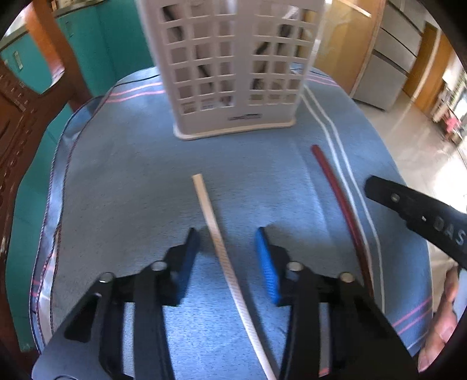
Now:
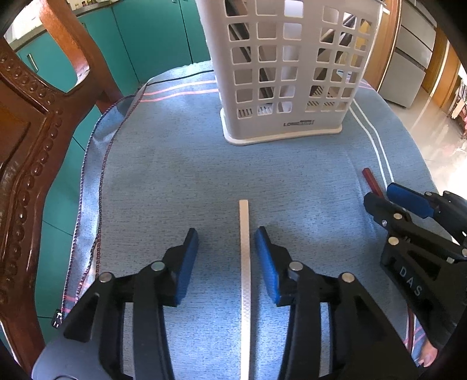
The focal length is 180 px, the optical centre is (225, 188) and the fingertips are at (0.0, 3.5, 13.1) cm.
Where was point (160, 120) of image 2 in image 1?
[122, 118]
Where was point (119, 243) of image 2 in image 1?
[77, 228]
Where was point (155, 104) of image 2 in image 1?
[119, 104]
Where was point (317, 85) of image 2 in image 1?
[258, 78]
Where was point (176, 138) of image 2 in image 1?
[133, 135]
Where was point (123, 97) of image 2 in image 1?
[93, 97]
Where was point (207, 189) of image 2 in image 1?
[151, 180]
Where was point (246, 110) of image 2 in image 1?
[189, 106]
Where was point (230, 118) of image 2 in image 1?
[176, 115]
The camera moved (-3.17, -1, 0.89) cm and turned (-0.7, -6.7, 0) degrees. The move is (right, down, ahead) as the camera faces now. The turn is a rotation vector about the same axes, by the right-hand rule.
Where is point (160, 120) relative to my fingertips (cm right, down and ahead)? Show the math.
Same point in image 1: (122, 118)
Lens distortion: too large to triangulate
Estimated depth ≈ 18.6 cm
Right of the camera ≈ -7.4 cm
Down from the camera ≈ -7.8 cm
From the fingertips = (right, down, depth) - fingertips = (-7.4, -7.8, 18.6) - (0.0, 3.5, 13.1) = (-7.4, -11.3, 5.5) cm
Between the fingers? no
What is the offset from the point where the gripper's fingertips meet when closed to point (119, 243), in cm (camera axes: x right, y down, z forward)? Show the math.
Same point in image 1: (77, 228)
Lens distortion: too large to triangulate
Estimated depth ≈ 12.2 cm
Right of the camera ≈ -8.6 cm
Down from the camera ≈ 4.5 cm
From the fingertips = (right, down, depth) - fingertips = (-8.6, 4.5, 12.2) - (0.0, 3.5, 13.1) = (-8.6, 1.0, -0.9) cm
Between the fingers? no
